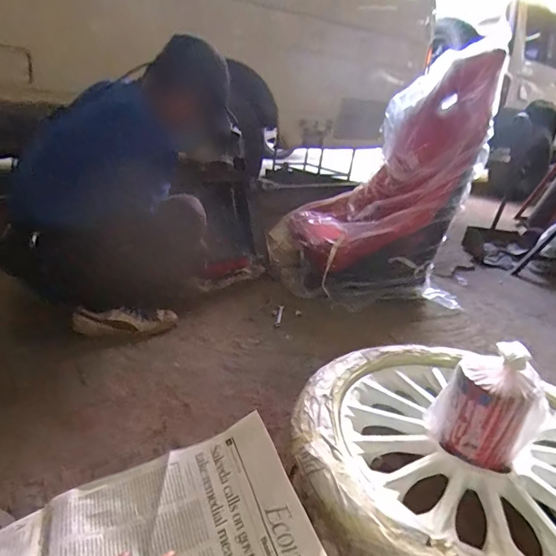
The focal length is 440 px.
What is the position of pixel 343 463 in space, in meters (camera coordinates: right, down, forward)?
(0.092, 0.258, 0.610)

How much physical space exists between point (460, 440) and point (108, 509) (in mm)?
505

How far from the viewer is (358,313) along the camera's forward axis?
161.6 centimetres

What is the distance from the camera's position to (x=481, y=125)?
1.568 m

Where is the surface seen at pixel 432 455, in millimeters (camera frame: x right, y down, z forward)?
(235, 270, 665)

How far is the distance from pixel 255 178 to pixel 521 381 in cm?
159.9

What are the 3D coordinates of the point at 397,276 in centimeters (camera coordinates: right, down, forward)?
(47.6, -0.7, 173.9)

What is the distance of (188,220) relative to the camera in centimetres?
125.1

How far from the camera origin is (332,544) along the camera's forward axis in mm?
549

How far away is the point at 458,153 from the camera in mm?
1576

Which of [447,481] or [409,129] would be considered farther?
[409,129]

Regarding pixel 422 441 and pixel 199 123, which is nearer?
pixel 422 441

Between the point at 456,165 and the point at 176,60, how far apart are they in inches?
42.52

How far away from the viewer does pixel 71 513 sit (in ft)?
1.647

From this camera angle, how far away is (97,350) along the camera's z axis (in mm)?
1262

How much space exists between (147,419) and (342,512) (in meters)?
0.593

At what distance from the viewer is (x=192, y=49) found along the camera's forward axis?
3.306 feet

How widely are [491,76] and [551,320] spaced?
102.9cm

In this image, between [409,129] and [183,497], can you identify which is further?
[409,129]

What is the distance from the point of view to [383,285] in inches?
68.24

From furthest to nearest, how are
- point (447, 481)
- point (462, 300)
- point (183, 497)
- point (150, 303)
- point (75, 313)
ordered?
point (462, 300) → point (150, 303) → point (75, 313) → point (447, 481) → point (183, 497)

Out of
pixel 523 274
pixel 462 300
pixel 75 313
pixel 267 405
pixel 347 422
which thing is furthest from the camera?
pixel 523 274

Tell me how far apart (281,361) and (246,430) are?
2.354ft
